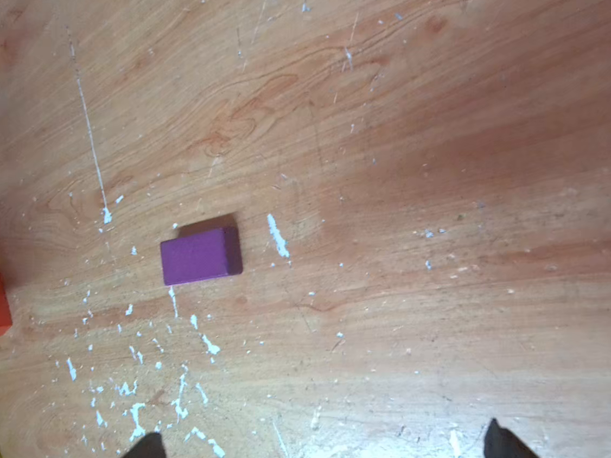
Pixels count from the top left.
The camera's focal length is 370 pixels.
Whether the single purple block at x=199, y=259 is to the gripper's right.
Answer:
nope
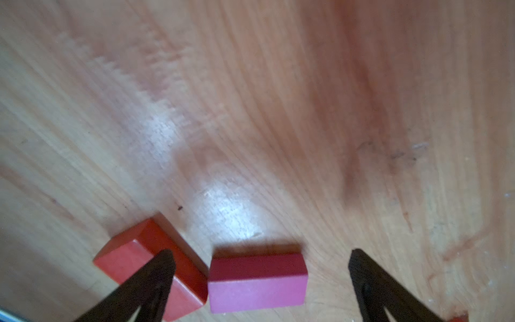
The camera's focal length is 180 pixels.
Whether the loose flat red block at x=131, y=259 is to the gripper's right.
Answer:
nope
